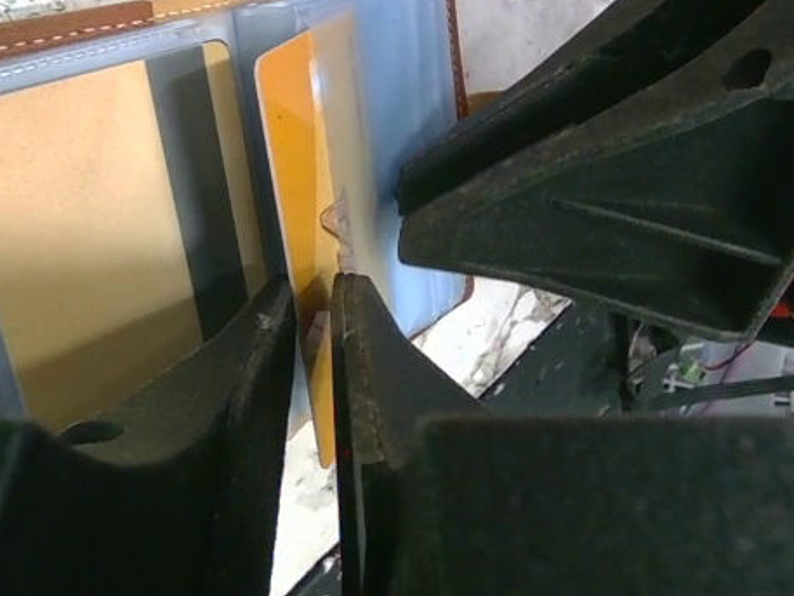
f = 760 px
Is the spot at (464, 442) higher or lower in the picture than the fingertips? In the picture, the spot at (464, 442) appears lower than the fingertips.
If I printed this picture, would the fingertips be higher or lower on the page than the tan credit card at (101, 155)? In the picture, the fingertips appear lower than the tan credit card at (101, 155).
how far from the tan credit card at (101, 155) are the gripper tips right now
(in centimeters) 4.9 centimeters, roughly.
